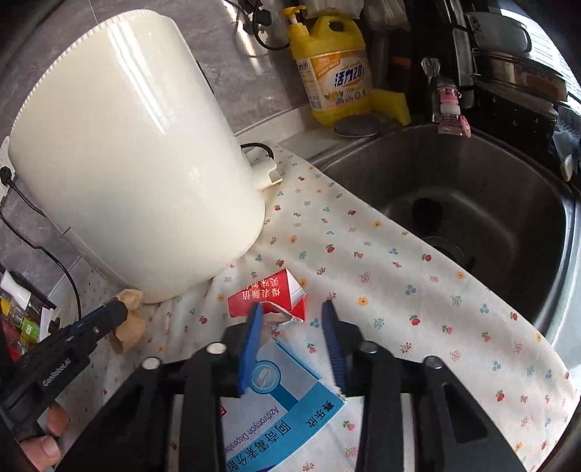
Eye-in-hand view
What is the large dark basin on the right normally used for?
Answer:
Washing dishes
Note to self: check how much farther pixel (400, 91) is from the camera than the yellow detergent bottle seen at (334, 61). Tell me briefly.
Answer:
7.5 centimeters more distance.
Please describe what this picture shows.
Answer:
A dark gripper reaches over a counter covered with a patterned cloth, on which lie a red item, a blue and grey package and a large white cylindrical object, with a sink and a yellow bottle beyond.
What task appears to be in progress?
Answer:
The gripper appears to be reaching for litter on the counter, possibly to tidy it.
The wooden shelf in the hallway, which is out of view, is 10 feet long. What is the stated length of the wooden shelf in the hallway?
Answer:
The wooden shelf in the hallway is 10 feet long.
